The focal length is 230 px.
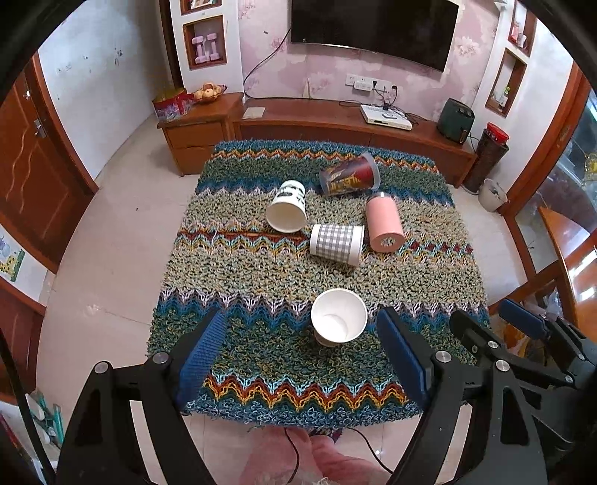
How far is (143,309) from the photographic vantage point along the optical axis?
0.974m

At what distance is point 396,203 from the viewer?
0.488 metres

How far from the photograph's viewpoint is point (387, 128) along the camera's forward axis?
124.2 cm

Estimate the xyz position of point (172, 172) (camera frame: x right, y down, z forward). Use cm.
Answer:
(-97.8, -59.0, 150.5)

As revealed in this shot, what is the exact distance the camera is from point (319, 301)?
291 millimetres

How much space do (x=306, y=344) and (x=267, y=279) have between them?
0.127 metres

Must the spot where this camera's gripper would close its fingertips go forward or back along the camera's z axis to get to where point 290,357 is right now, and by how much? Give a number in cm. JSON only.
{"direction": "forward", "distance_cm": 19.0}

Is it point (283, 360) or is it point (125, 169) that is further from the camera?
point (125, 169)

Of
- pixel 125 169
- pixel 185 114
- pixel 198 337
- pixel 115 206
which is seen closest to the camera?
pixel 198 337

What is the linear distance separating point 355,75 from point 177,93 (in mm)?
1179

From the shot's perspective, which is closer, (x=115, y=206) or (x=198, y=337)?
(x=198, y=337)

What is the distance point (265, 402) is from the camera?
28.3 cm

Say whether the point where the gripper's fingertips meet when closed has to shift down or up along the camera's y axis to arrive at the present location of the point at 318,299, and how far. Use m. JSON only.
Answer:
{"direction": "down", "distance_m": 0.029}

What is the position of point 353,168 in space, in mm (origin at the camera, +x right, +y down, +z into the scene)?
(109, -166, 442)

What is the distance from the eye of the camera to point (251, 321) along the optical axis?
350 millimetres

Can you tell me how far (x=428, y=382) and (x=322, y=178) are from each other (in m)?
0.446

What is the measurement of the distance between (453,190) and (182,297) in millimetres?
1933

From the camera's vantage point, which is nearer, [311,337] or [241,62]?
[311,337]

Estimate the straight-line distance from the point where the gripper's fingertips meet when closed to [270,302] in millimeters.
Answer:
246

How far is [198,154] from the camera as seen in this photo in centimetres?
132.0

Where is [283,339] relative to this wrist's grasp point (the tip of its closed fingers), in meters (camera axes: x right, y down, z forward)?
(-0.026, 0.105, 0.206)

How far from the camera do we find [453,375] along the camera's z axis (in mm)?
61

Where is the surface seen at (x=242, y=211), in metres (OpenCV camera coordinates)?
(-0.118, -0.078, 0.459)

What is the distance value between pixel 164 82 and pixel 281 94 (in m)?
1.932

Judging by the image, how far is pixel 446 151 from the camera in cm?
125.9

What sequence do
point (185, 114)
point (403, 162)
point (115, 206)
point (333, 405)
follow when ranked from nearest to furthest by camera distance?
1. point (333, 405)
2. point (403, 162)
3. point (185, 114)
4. point (115, 206)

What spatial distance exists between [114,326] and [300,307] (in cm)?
120.3
